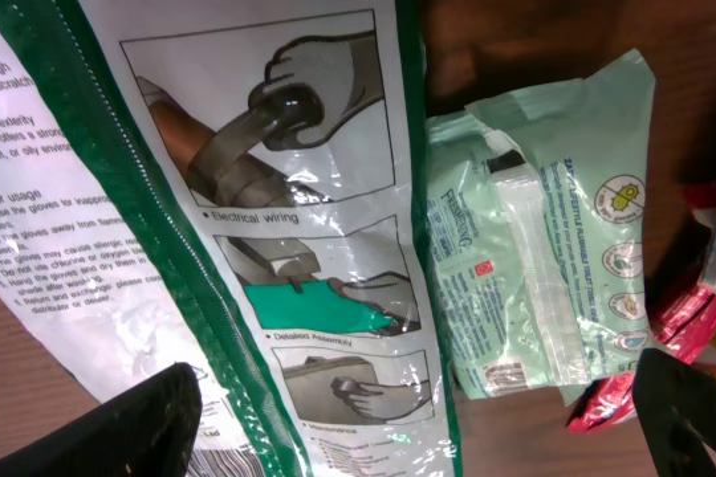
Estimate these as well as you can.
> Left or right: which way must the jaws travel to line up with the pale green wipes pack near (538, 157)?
The pale green wipes pack near (538, 157)? right.
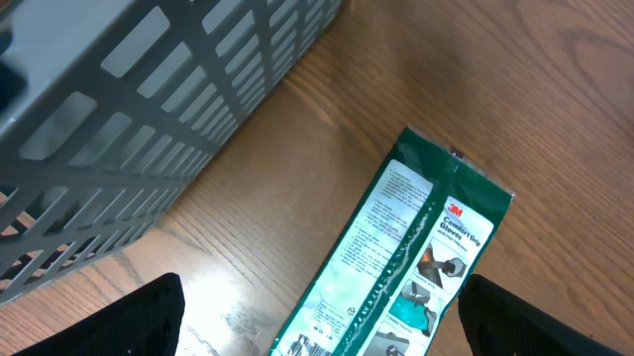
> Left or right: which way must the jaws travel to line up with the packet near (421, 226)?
The packet near (421, 226)? right.
